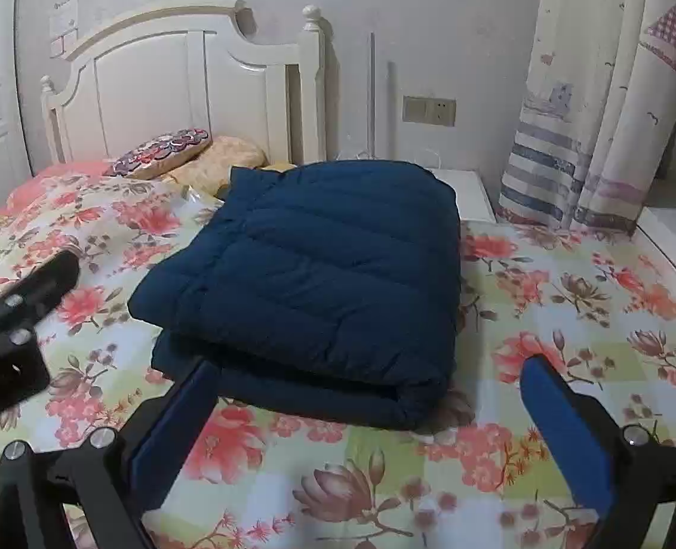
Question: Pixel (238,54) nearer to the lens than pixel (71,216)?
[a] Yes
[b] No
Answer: [b] No

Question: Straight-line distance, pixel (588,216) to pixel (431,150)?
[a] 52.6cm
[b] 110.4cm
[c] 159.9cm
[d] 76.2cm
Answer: [d] 76.2cm

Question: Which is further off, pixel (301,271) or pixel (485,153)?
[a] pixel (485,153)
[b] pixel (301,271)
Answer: [a] pixel (485,153)

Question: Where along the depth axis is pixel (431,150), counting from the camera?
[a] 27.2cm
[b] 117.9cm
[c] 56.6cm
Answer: [b] 117.9cm

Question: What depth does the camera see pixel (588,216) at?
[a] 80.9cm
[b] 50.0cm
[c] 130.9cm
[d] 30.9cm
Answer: [b] 50.0cm

